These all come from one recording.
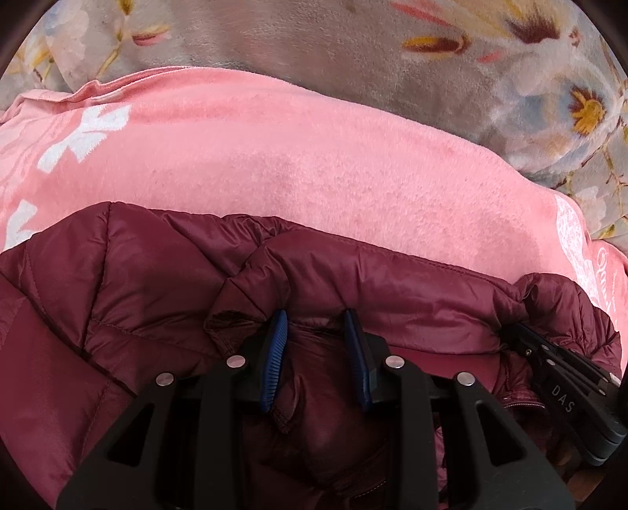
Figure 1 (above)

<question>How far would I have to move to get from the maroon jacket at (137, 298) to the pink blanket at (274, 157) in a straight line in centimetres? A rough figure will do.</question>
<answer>The actual distance between the maroon jacket at (137, 298) and the pink blanket at (274, 157) is close to 11 centimetres.</answer>
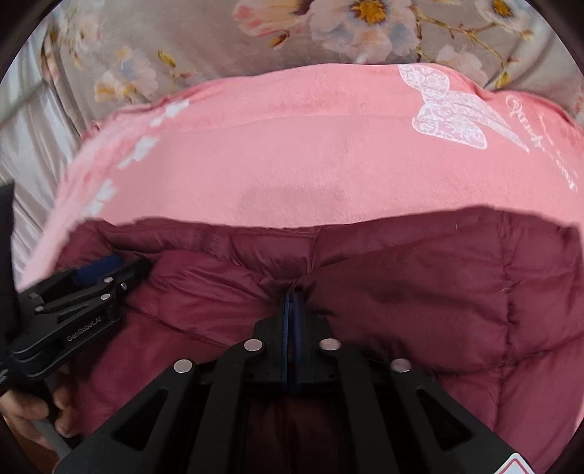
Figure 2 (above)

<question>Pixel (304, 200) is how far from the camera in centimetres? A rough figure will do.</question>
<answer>Looking through the camera, pixel (304, 200) is about 19 centimetres away.</answer>
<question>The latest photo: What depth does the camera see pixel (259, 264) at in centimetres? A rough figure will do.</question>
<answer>The camera's distance to pixel (259, 264) comes out to 14 centimetres.</answer>
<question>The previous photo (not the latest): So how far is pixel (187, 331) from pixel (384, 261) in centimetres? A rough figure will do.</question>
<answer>The actual distance between pixel (187, 331) and pixel (384, 261) is close to 10 centimetres.</answer>
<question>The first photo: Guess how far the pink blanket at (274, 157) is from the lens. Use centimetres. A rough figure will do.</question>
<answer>The distance between the lens and the pink blanket at (274, 157) is 14 centimetres.</answer>
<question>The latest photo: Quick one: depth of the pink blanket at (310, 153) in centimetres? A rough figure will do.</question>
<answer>The image puts the pink blanket at (310, 153) at a depth of 23 centimetres.</answer>
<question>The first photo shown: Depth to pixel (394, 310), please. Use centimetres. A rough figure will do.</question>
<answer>The distance from the camera to pixel (394, 310) is 11 centimetres.</answer>
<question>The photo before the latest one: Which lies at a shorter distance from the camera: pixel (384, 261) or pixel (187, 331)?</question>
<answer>The nearer to the camera, of pixel (384, 261) and pixel (187, 331), is pixel (187, 331).</answer>
